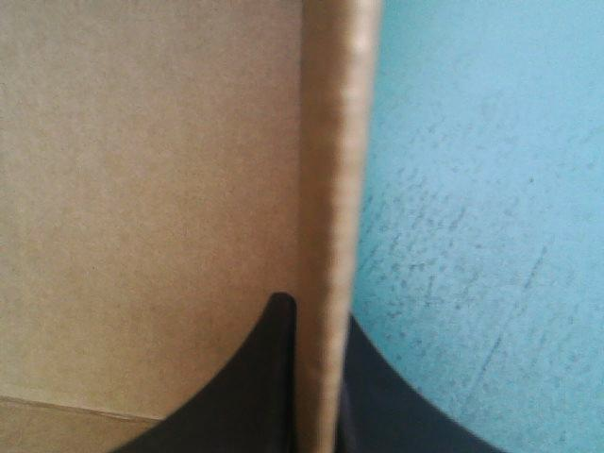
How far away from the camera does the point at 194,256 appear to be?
156 mm

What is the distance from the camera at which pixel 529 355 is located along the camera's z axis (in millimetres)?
242

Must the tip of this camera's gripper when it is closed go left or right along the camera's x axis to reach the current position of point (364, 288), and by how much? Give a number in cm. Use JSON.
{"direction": "right", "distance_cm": 3.4}

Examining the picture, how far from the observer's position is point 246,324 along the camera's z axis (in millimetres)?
163

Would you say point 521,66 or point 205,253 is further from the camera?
point 521,66

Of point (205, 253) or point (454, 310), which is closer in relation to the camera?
point (205, 253)

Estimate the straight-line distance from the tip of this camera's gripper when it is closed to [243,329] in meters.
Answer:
0.048

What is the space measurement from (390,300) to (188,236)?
0.139m

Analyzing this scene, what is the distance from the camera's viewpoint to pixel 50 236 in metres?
0.155

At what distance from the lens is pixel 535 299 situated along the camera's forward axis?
24.8 centimetres

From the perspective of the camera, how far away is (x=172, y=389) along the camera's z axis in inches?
6.68

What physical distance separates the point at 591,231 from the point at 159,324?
22.5 centimetres

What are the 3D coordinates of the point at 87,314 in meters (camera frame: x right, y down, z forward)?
(-0.073, 0.038, 0.161)

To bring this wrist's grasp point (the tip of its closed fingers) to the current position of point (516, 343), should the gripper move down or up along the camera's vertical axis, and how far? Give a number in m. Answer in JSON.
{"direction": "down", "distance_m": 0.040}

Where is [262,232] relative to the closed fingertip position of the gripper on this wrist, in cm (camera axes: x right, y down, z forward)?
(-1.4, -2.3, 3.2)

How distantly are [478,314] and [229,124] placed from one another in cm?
17.6

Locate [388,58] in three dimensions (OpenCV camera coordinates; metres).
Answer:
(0.054, -0.091, 0.289)

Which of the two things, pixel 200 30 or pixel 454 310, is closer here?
pixel 200 30

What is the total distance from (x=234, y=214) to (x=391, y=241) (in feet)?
0.433

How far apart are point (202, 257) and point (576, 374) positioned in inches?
7.99

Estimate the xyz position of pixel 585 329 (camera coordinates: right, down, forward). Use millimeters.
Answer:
(147, 65, 242)

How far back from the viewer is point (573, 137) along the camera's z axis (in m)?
0.264

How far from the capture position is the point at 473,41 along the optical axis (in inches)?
11.12

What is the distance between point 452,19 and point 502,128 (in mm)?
76

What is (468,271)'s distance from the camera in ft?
0.832
